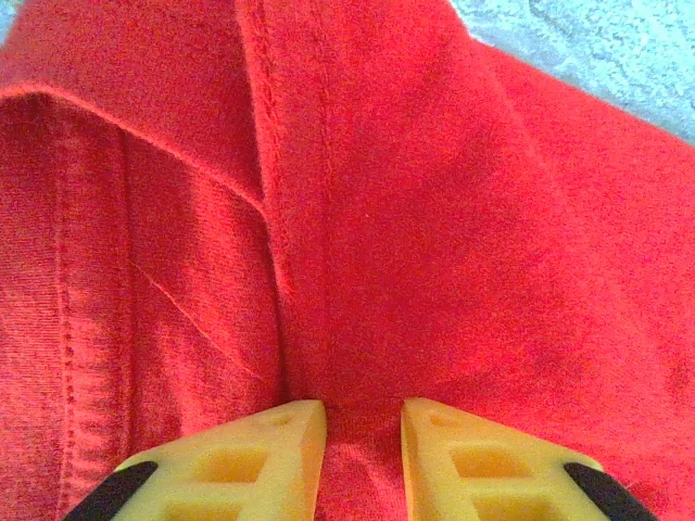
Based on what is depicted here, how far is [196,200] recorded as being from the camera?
0.082 m

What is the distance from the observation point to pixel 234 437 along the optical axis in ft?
0.234

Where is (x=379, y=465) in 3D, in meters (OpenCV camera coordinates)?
(0.006, 0.044, 0.092)

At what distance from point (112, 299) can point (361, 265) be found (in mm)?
49

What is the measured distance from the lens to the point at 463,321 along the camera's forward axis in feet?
0.291

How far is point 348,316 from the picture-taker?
8.8 cm

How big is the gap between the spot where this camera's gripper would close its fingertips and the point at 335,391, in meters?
0.010

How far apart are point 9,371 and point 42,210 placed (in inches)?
1.27

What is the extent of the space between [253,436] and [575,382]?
0.068 m

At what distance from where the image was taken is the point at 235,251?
0.272ft

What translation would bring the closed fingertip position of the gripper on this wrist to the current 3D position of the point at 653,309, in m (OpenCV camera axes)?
(0.069, -0.024, 0.006)

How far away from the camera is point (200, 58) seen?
75 millimetres

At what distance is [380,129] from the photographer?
0.083 metres

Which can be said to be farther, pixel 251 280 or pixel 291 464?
pixel 251 280

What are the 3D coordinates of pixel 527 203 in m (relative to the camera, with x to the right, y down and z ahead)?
(0.036, -0.012, 0.087)

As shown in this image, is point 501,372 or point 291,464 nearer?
point 291,464

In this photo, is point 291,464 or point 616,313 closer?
point 291,464

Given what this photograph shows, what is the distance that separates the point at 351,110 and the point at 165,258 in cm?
4.6

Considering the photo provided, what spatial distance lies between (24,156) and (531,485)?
98 mm

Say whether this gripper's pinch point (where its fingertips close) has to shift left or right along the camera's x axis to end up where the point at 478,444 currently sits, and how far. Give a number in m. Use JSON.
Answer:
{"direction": "right", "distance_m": 0.019}

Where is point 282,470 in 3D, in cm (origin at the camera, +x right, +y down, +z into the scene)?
(-1.0, 3.0, 6.2)

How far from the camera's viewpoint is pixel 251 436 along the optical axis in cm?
7.2

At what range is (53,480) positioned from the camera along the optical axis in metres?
0.085

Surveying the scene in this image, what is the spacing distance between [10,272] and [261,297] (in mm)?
46
